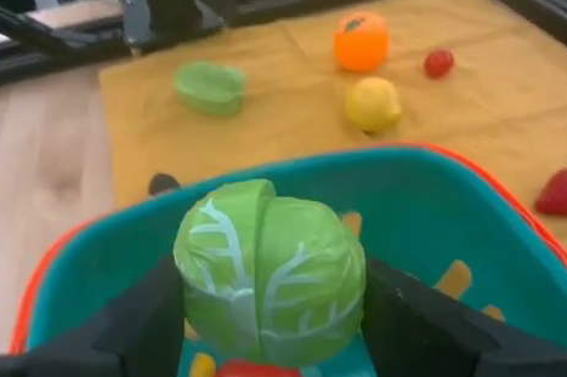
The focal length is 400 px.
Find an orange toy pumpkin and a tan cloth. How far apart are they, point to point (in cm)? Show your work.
Orange toy pumpkin: at (361, 40), depth ≈ 36.9 cm
Tan cloth: at (525, 107), depth ≈ 34.5 cm
Offset in the image plane ≈ 15.3 cm
Depth offset = 36.9 - 34.5 = 2.4 cm
Total distance = √(offset in the image plane² + depth offset²) = √(15.3² + 2.4²) = 15.5 cm
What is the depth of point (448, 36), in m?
0.414
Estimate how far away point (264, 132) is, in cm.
36.2
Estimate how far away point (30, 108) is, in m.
0.438
